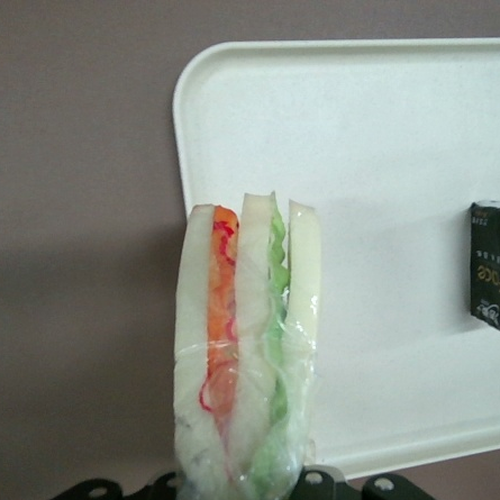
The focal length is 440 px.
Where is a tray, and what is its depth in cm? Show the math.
Location: (421, 135)
Opposite edges: (420, 40), (427, 462)
Apparent size = √((427 - 420)² + (462 - 40)²) = 422 px
Actual size ≈ 27.1 cm
Distance from the camera = focal length · actual size / apparent size = 440 · 27.1 / 422 = 28.3 cm
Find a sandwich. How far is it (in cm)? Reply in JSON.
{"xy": [245, 371], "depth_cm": 11.6}
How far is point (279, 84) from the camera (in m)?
0.239
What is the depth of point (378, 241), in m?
0.269
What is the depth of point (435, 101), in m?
0.258
